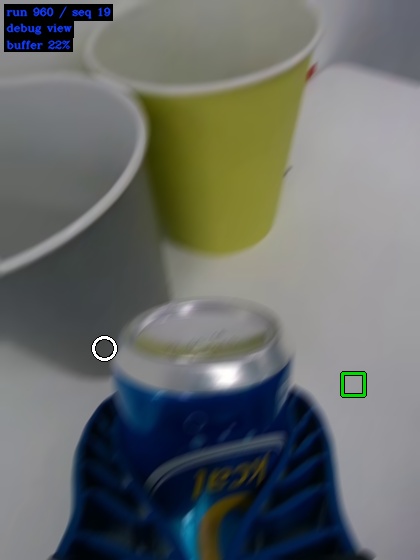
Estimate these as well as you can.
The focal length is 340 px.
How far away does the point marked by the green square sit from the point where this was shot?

Around 34.7 centimeters.

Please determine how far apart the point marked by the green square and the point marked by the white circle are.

Around 24.8 centimeters.

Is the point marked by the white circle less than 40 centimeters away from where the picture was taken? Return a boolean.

True

